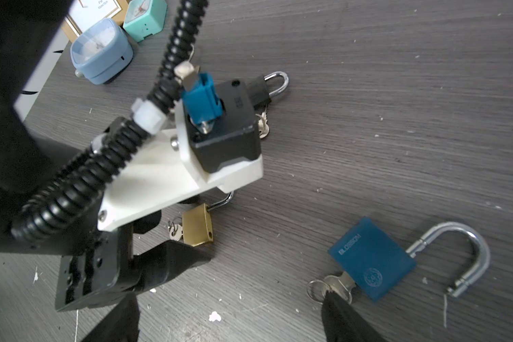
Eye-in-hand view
Which way the brass padlock at pixel column 195, row 219 moves to reach the steel shackle at pixel column 472, row 274, left or right in the image: right.
Along the image's vertical axis, the steel shackle at pixel column 472, row 274 is displaced from the brass padlock at pixel column 195, row 219 in this direction: down.
versus the steel shackle at pixel column 472, row 274, the brass padlock at pixel column 195, row 219 in camera depth: farther
